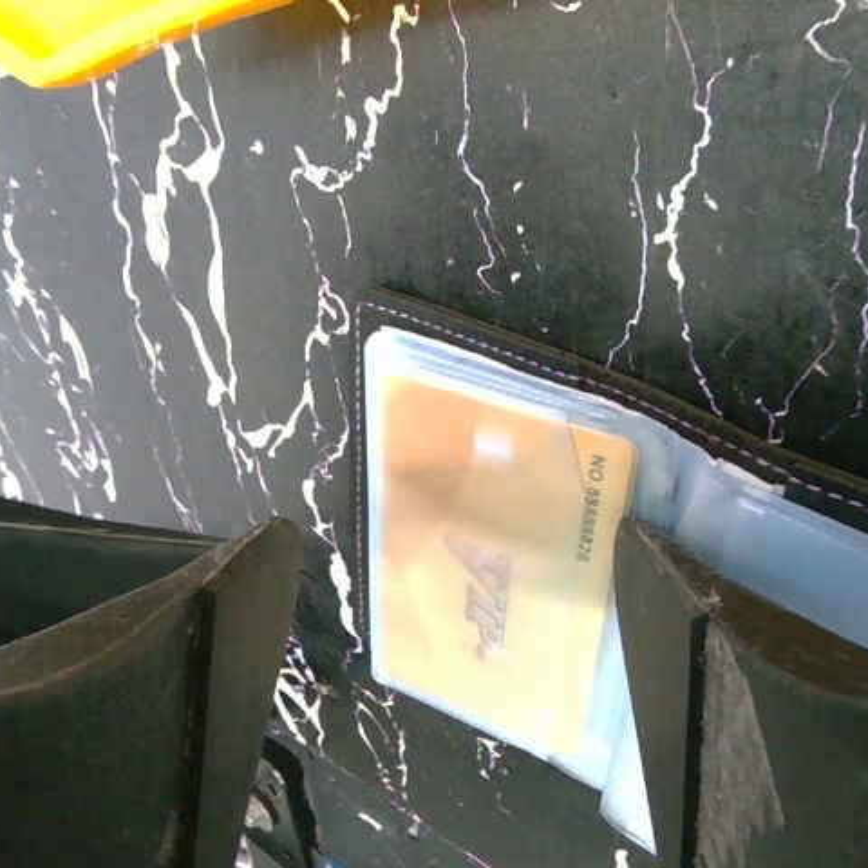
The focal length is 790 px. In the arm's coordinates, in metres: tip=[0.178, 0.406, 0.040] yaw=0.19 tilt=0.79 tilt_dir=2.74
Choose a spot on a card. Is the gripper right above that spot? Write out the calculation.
Card: pixel (449, 543)
Spot straight below the gripper: (499, 503)
Offset right in the picture ≈ -0.013 m
Offset up in the picture ≈ -0.015 m
Picture right, in the arm's axes = (cos(yaw), sin(yaw)) = (cos(0.19), sin(0.19)) = (0.982, 0.189)
Picture up, in the arm's axes = (-sin(yaw), cos(yaw)) = (-0.189, 0.982)
Move = offset right × picture right + offset up × picture up = -0.013 × (0.982, 0.189) + (-0.015) × (-0.189, 0.982) = (-0.010, -0.017) m
Target = tip + move = (0.178, 0.406) + (-0.010, -0.017) = (0.168, 0.389) m
Length of the move = √((-0.010)² + (-0.017)²) = 0.01972 m
Lined up (within 0.02 m)? 0.01972 < 0.02, so yes
